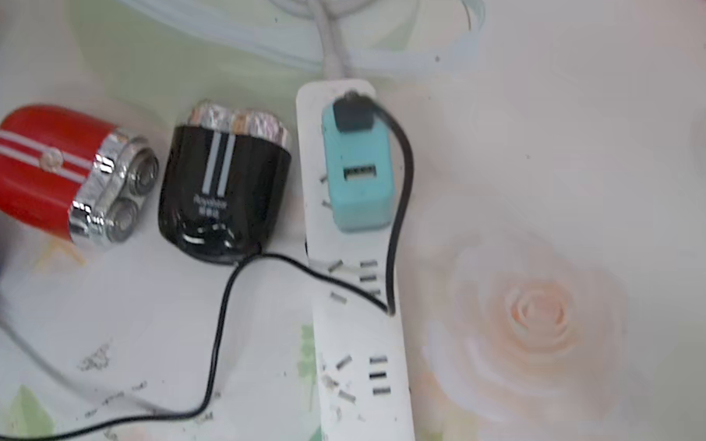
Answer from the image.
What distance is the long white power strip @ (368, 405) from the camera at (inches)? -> I'd say 8.9 inches.
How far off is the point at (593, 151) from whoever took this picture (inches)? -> The depth is 11.3 inches.
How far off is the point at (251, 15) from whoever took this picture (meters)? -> About 0.311 meters from the camera.
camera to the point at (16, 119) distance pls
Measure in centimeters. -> About 26.6 centimeters from the camera.
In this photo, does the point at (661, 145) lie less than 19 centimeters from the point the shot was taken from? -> nope
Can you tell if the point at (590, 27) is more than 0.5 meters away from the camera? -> nope
